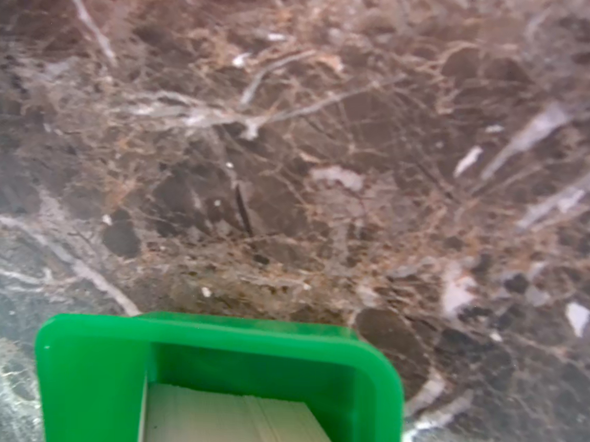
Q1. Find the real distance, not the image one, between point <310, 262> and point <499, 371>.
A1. 2.5 inches.

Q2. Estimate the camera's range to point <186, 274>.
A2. 4.8 inches.

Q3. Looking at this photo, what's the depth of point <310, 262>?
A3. 4.5 inches.

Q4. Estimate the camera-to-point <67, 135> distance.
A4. 5.1 inches.

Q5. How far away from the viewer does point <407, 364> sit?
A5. 4.3 inches.

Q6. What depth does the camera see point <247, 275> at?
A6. 4.6 inches.

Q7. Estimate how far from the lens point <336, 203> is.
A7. 4.4 inches.

